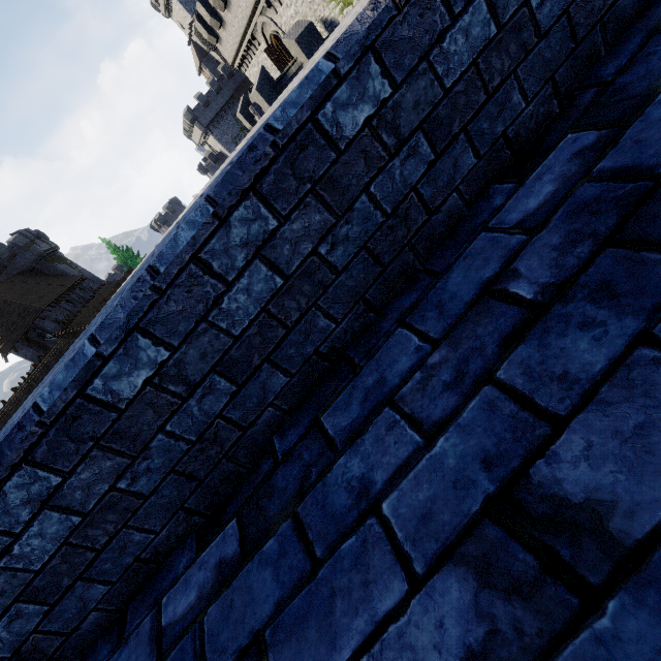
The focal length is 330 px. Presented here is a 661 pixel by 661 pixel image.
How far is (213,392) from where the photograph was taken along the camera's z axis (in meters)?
1.62

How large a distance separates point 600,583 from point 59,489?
2002 millimetres

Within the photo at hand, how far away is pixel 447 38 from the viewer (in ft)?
4.73

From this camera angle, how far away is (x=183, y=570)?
5.82 feet

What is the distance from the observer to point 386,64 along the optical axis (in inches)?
54.6

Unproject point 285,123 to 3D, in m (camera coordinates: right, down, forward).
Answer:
(-0.18, -0.83, 1.32)

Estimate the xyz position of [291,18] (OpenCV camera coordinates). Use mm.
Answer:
(-2236, -18035, 19078)

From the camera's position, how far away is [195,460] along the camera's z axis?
172 centimetres

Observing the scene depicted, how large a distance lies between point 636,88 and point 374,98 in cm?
124

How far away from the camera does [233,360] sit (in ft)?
5.26

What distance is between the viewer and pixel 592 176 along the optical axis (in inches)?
54.7

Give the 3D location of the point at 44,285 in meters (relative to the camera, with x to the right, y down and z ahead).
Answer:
(-36.07, -5.68, 41.75)

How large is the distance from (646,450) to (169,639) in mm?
2057

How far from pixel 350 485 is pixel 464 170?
162 cm

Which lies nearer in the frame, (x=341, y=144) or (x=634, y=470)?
(x=634, y=470)

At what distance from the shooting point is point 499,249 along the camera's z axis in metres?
1.50

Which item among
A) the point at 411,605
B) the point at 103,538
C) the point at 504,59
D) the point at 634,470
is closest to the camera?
the point at 634,470

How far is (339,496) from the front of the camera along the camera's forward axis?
1340mm

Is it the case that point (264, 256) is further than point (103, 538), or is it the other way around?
point (103, 538)

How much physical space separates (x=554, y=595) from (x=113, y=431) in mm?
1691

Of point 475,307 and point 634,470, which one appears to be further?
point 475,307

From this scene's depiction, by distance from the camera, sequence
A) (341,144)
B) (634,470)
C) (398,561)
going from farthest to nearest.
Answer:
(341,144) → (398,561) → (634,470)

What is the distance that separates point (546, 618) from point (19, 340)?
49.1m
